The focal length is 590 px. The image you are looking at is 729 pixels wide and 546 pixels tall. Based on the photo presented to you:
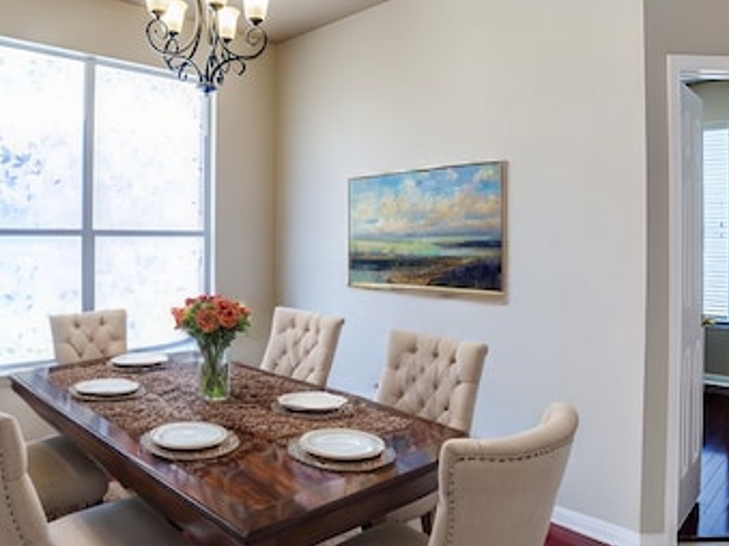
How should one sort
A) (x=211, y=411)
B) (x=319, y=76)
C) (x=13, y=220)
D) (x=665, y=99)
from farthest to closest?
(x=319, y=76)
(x=13, y=220)
(x=665, y=99)
(x=211, y=411)

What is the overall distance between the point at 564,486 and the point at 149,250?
2980 mm

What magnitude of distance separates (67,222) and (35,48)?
108cm

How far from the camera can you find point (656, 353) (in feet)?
9.03

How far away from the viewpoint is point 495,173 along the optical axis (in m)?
3.24

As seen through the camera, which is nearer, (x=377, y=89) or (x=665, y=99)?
(x=665, y=99)

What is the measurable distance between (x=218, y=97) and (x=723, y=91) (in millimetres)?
4457

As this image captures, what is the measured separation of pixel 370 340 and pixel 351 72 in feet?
6.17

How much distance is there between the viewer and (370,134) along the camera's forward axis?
13.0 feet

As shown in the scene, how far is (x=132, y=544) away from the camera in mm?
1756

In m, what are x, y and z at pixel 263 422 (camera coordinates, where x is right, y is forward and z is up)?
(-0.36, 2.09, -0.52)

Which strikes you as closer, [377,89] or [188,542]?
[188,542]

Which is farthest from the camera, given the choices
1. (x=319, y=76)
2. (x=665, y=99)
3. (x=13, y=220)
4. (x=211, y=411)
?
(x=319, y=76)

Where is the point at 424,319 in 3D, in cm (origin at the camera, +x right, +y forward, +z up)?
(37, 369, -28)

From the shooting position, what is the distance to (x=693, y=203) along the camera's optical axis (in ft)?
9.70

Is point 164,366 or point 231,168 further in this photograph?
point 231,168

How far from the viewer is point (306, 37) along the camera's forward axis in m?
4.38

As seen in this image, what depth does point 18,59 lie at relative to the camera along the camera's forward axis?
3.40m

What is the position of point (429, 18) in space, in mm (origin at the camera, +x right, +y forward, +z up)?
(392, 3540, 1578)

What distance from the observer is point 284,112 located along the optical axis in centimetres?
461

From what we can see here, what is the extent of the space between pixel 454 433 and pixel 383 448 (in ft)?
1.12

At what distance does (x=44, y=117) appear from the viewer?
3509 mm

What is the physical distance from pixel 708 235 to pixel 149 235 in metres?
4.86
